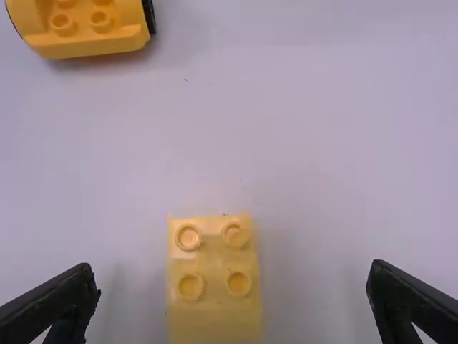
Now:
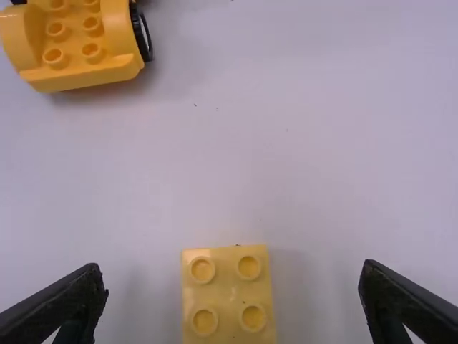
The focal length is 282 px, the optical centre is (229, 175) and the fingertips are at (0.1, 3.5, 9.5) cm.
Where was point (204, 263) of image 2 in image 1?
[191, 230]
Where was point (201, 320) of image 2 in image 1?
[186, 286]
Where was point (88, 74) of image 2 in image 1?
[95, 43]
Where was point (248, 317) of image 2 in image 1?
[234, 284]
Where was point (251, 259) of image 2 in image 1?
[237, 227]
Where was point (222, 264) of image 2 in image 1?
[209, 231]
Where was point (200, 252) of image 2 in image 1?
[186, 220]
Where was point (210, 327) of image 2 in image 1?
[195, 292]
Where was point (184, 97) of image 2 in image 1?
[182, 68]
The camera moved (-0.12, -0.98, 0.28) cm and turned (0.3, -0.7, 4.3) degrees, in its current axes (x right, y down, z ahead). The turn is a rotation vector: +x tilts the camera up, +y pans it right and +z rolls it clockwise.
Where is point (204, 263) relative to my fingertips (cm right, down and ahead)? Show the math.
Same point in image 1: (191, 230)
Lens distortion: small
Without the rotation = (191, 230) rotated by (-0.3, 0.7, -4.3) degrees = (199, 234)
Disparity in y = 234 - 263 = -29 px
Pixels from centre = 234 - 175 = 59 px
Depth = (focal length × move down - pixels from centre × move ahead) / disparity = (282 × (-0.98) - 59 × 0.28) / (-29) = (-276.36 - 16.52) / (-29) = -292.88 / (-29) = 10.1 cm
Right of the camera = (x - centre x) × depth / focal length = (204 - 229) × 10.1 / 282 = -0.9 cm
Down from the camera = (y - centre y) × depth / focal length = (263 - 175) × 10.1 / 282 = 3.2 cm
From the fingertips = (right, down, depth) - fingertips = (-0.9, 3.2, 10.1) - (0.1, 3.5, 9.5) = (-1.0, -0.3, 0.6) cm
Is that point where the fingertips would close? maybe
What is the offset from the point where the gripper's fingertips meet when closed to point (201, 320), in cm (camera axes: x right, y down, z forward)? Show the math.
Same point in image 1: (186, 286)
Lens distortion: small
Without the rotation = (186, 286) rotated by (-0.3, 0.7, -4.3) degrees = (198, 290)
Disparity in y = 290 - 320 = -30 px
Pixels from centre = 290 - 175 = 115 px
Depth = (focal length × move down - pixels from centre × move ahead) / disparity = (282 × (-0.98) - 115 × 0.28) / (-30) = (-276.36 - 32.2) / (-30) = -308.56 / (-30) = 10.3 cm
Right of the camera = (x - centre x) × depth / focal length = (201 - 229) × 10.3 / 282 = -1.0 cm
Down from the camera = (y - centre y) × depth / focal length = (320 - 175) × 10.3 / 282 = 5.3 cm
From the fingertips = (right, down, depth) - fingertips = (-1.0, 5.3, 10.3) - (0.1, 3.5, 9.5) = (-1.1, 1.8, 0.8) cm
Is that point where the fingertips would close? no
